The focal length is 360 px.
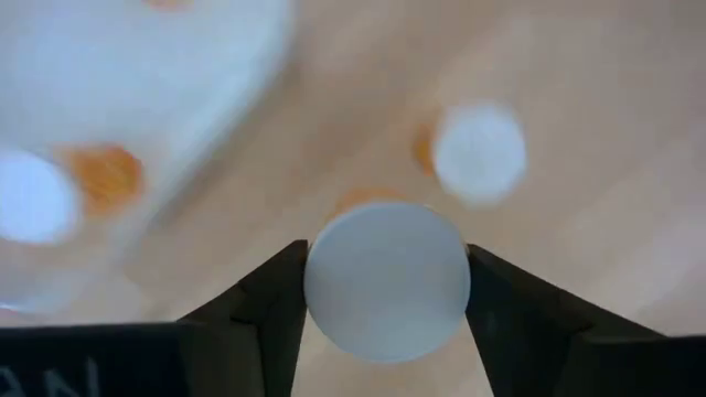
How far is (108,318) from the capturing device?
242 millimetres

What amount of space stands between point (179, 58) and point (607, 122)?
27.2 centimetres

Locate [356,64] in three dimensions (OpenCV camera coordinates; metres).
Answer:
(0.000, -0.084, 0.217)

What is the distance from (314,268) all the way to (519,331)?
0.049 m

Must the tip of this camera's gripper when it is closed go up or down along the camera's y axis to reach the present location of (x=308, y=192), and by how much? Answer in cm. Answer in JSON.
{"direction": "up", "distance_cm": 2.5}

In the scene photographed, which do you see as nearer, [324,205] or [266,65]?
[266,65]

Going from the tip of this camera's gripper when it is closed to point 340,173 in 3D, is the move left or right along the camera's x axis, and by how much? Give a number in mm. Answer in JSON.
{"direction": "left", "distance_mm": 20}

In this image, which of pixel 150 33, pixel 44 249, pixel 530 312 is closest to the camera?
pixel 530 312

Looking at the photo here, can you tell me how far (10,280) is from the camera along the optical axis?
0.759 ft

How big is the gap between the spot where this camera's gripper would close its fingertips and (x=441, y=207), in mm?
139

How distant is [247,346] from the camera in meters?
0.059

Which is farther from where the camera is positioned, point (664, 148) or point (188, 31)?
point (664, 148)

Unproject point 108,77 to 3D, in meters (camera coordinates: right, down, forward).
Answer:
(-0.145, -0.073, 0.207)

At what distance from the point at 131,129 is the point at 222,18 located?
0.086 meters

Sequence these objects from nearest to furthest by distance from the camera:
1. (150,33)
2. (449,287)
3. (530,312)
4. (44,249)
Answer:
(530,312)
(449,287)
(150,33)
(44,249)

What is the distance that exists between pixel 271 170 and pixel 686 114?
10.86 inches

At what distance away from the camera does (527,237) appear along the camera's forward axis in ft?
0.811

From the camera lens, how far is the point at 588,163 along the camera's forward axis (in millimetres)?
238

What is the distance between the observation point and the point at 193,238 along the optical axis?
9.20 inches

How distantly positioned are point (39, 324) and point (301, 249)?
0.255 meters

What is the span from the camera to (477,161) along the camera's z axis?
168 mm

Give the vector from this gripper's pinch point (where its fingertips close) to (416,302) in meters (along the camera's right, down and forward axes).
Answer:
(0.006, 0.008, -0.015)

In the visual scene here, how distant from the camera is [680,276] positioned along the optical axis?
0.260 meters

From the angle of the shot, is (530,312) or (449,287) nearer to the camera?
(530,312)

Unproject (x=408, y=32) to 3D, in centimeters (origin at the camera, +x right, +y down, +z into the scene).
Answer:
(3.2, -10.3, 21.5)

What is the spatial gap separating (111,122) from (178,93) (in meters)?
0.044

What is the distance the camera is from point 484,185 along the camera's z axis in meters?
0.171
